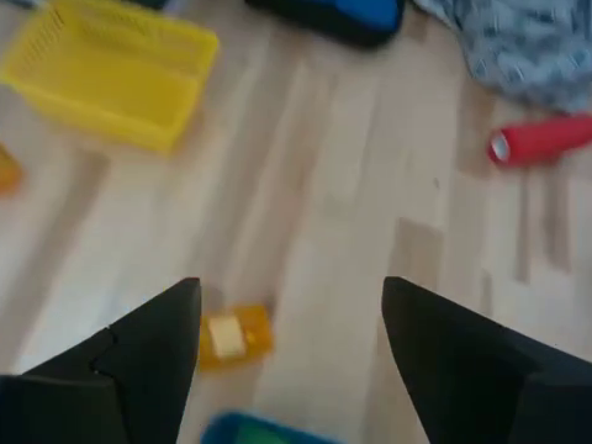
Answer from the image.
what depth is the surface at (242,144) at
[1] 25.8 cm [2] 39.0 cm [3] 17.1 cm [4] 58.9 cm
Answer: 2
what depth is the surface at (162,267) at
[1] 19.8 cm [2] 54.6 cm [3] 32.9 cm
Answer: 3
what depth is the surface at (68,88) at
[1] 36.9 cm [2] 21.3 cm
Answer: 1
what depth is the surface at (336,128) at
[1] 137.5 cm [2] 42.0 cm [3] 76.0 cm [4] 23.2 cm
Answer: 2
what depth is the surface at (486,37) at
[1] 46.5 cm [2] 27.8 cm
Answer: 1
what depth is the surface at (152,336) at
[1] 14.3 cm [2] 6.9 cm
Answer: 2
